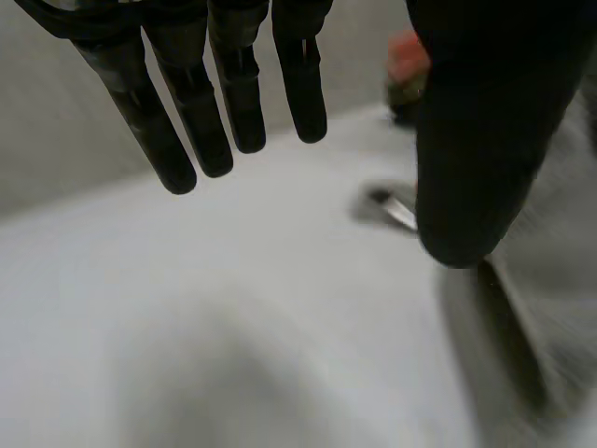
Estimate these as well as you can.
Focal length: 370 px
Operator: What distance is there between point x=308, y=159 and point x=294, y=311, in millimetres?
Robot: That's roughly 404 millimetres.
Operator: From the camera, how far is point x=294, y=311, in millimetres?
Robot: About 307 millimetres.
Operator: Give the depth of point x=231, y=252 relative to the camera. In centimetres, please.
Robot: The camera is 38.6 centimetres from point x=231, y=252.
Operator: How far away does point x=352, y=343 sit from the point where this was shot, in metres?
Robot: Roughly 0.278 metres from the viewpoint.
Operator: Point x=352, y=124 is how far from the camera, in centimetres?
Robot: The camera is 88.8 centimetres from point x=352, y=124.
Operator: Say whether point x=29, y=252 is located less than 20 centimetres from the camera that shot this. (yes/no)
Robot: no
